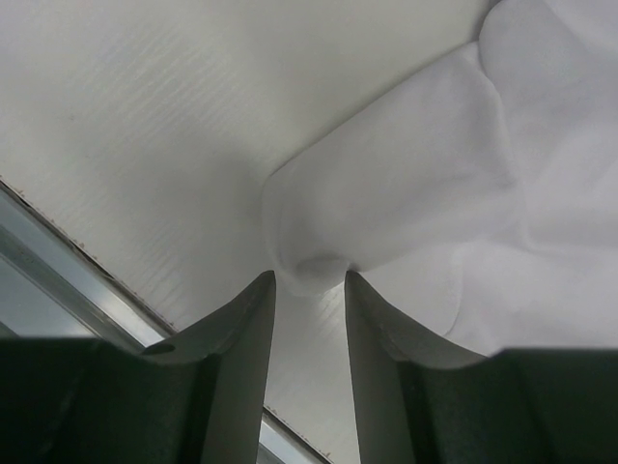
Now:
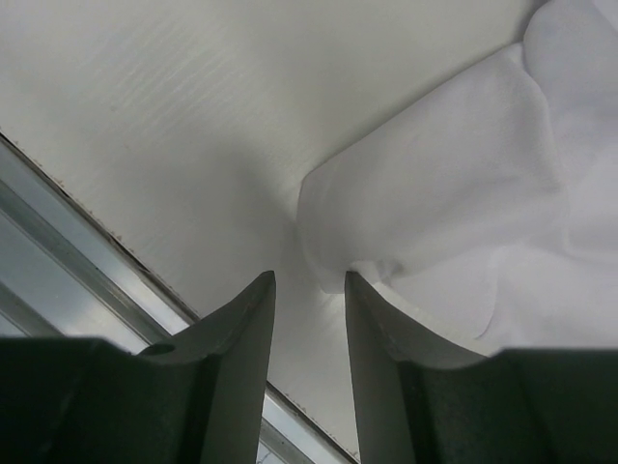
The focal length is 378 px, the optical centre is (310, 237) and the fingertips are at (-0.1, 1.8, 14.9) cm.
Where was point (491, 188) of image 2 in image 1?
[446, 186]
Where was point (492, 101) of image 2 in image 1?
[448, 99]
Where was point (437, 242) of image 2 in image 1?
[393, 239]
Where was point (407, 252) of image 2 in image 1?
[363, 251]
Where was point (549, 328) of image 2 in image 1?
[519, 324]
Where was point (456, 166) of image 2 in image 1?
[412, 165]
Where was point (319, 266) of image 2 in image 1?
[282, 268]
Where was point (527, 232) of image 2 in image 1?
[486, 228]
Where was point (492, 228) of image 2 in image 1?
[450, 225]
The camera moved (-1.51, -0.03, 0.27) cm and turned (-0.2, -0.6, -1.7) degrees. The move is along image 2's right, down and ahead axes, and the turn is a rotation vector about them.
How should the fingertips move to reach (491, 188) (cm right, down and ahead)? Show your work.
In image 1: (446, 186)
Lens distortion: small
Without the rotation = (446, 186) rotated by (0.2, 0.6, 1.7) degrees = (452, 189)
Disparity in x = 452 - 491 = -39 px
Pixels from centre = 452 - 310 = 142 px
Depth = (focal length * move right - pixels from centre * move ahead) / disparity = (378 * (-1.51) - 142 * 0.27) / (-39) = (-570.78 - 38.34) / (-39) = -609.12 / (-39) = 15.6 cm
Right of the camera = (x - centre x) * depth / focal length = (491 - 310) * 15.6 / 378 = 7.5 cm
Down from the camera = (y - centre y) * depth / focal length = (188 - 237) * 15.6 / 378 = -2.0 cm
From the fingertips = (right, down, depth) - fingertips = (7.5, -2.0, 15.6) - (-0.1, 1.8, 14.9) = (7.6, -3.8, 0.7) cm
Would the fingertips close on that exact spot? no
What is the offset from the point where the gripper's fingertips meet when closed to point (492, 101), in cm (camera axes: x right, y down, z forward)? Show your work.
In image 1: (448, 99)
Lens distortion: small
Without the rotation = (448, 99) rotated by (0.2, 0.6, 1.7) degrees = (457, 101)
Disparity in x = 457 - 492 = -35 px
Pixels from centre = 457 - 310 = 147 px
Depth = (focal length * move right - pixels from centre * move ahead) / disparity = (378 * (-1.51) - 147 * 0.27) / (-35) = (-570.78 - 39.69) / (-35) = -610.47 / (-35) = 17.4 cm
Right of the camera: about 8.6 cm
Down from the camera: about -6.4 cm
From the fingertips = (right, down, depth) - fingertips = (8.6, -6.4, 17.4) - (-0.1, 1.8, 14.9) = (8.7, -8.2, 2.5) cm
Would the fingertips close on that exact spot? no
